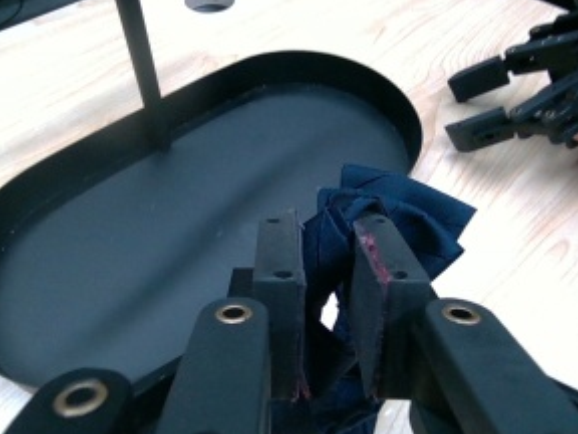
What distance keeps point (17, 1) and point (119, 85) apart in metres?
1.66

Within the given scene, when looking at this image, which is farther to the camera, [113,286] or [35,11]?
[35,11]

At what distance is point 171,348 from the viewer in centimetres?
22.1

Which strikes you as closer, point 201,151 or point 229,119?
point 201,151

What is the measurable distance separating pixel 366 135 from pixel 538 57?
130 millimetres

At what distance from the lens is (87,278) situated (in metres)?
0.24

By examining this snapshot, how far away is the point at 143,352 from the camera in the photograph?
0.719ft

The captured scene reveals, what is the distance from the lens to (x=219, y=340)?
62mm

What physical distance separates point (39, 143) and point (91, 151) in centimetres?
6.3

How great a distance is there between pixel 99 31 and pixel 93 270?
10.08 inches

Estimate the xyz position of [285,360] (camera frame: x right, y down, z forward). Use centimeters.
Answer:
(-0.1, 2.6, 7.9)

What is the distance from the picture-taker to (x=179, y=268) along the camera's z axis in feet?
0.81

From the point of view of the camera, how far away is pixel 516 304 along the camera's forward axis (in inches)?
9.76

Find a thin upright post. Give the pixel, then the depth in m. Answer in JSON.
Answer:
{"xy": [139, 61], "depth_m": 0.243}

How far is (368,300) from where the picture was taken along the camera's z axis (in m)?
0.08

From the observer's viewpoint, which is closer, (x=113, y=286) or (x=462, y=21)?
(x=113, y=286)

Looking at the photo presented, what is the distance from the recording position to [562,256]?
270 millimetres

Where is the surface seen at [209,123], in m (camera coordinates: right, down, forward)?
(-0.059, -0.069, 0.319)
